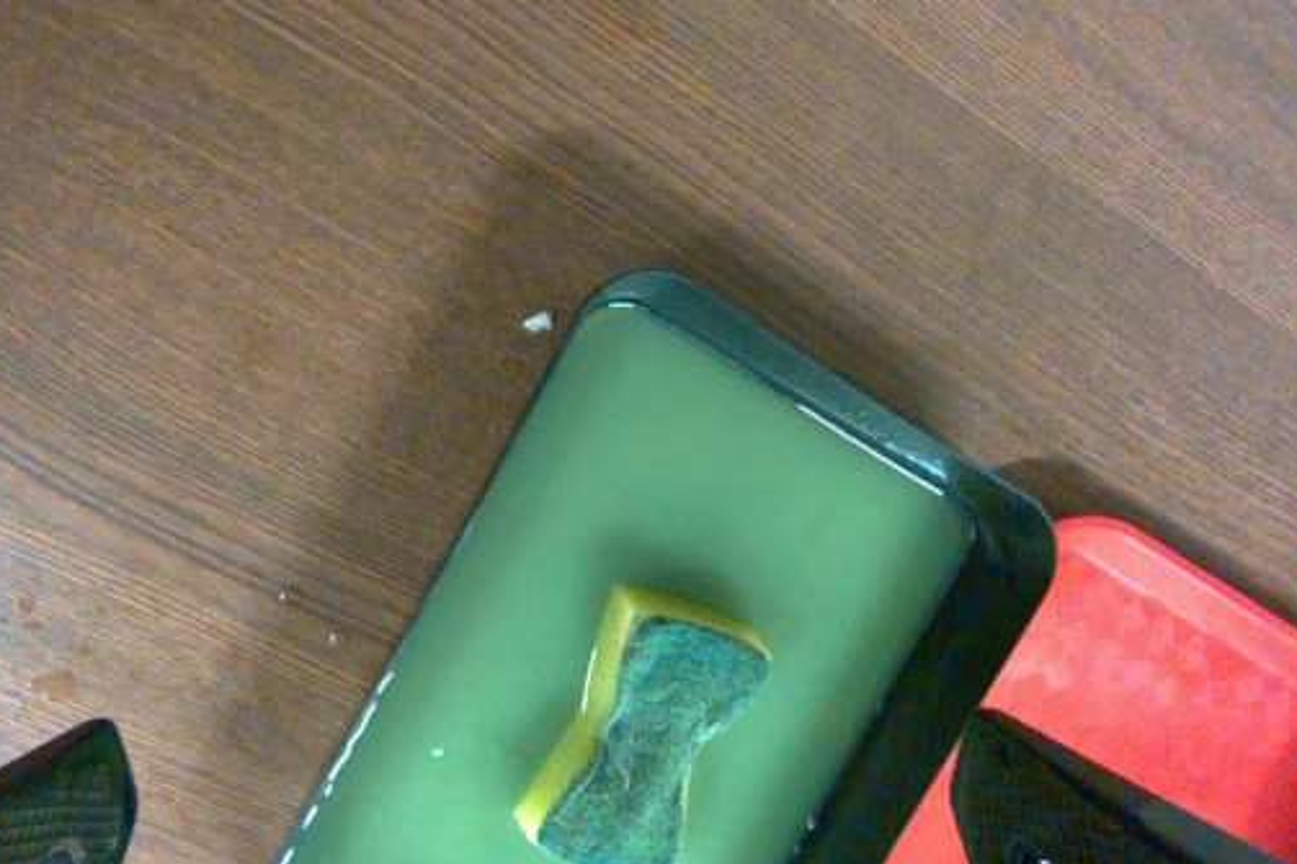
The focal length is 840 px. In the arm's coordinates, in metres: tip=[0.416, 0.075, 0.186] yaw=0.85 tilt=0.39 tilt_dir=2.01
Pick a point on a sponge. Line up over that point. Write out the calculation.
Sponge: pixel (682, 661)
Going straight down, the gripper lands at: (452, 505)
Gap right in the picture ≈ 0.075 m
Gap up in the picture ≈ -0.049 m
Picture right, in the arm's axes = (cos(yaw), sin(yaw)) = (cos(0.85), sin(0.85)) = (0.660, 0.751)
Picture up, in the arm's axes = (-sin(yaw), cos(yaw)) = (-0.751, 0.660)
Move = gap right × picture right + gap up × picture up = 0.075 × (0.660, 0.751) + (-0.049) × (-0.751, 0.660) = (0.086, 0.024) m
New position = tip + move = (0.416, 0.075) + (0.086, 0.024) = (0.502, 0.099) m
Distance to move = √(0.086² + 0.024²) = 0.089 m
Lined up already (within 0.02 m)? 0.089 ≥ 0.02, so no
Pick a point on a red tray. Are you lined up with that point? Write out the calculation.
Red tray: pixel (1169, 679)
Going straight down, the gripper lands at: (452, 505)
Gap right in the picture ≈ 0.296 m
Gap up in the picture ≈ -0.076 m
Picture right, in the arm's axes = (cos(yaw), sin(yaw)) = (cos(0.85), sin(0.85)) = (0.660, 0.751)
Picture up, in the arm's axes = (-sin(yaw), cos(yaw)) = (-0.751, 0.660)
Move = gap right × picture right + gap up × picture up = 0.296 × (0.660, 0.751) + (-0.076) × (-0.751, 0.660) = (0.252, 0.172) m
New position = tip + move = (0.416, 0.075) + (0.252, 0.172) = (0.668, 0.247) m
Distance to move = √(0.252² + 0.172²) = 0.305 m
Lined up (within 0.02 m)? 0.305 ≥ 0.02, so no
